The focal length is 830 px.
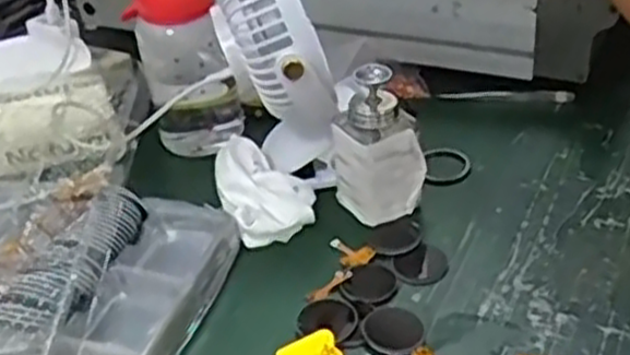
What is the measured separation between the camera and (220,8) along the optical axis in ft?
2.025

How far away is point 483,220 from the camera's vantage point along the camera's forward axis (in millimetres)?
634

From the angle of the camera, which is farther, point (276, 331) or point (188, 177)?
point (188, 177)

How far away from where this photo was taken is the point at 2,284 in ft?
1.812

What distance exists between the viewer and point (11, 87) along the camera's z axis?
2.474 feet

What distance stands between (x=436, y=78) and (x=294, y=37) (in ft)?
0.791

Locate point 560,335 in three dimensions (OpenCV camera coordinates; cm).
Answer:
(15.9, 10.3, 53.1)

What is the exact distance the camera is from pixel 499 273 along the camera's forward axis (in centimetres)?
58.6

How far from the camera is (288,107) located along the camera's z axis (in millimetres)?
623

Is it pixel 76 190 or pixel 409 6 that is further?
pixel 409 6

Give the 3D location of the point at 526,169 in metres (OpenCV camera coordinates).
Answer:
(0.175, -0.006, 0.681)

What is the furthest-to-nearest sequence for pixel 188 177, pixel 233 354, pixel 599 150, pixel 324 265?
1. pixel 188 177
2. pixel 599 150
3. pixel 324 265
4. pixel 233 354

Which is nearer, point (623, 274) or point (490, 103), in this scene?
point (623, 274)

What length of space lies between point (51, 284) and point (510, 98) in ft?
1.432

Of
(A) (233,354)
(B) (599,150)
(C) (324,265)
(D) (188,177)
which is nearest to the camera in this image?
(A) (233,354)

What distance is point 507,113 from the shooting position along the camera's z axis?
2.542 feet

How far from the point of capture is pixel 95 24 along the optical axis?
0.930 m

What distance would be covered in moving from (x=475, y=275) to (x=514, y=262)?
0.102ft

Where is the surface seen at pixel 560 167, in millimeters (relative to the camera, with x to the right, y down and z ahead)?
(204, -8, 681)

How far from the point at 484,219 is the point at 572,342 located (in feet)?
0.450

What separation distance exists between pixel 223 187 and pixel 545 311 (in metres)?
0.271

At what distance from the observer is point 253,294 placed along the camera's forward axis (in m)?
0.598

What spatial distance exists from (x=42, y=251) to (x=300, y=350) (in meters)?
0.189
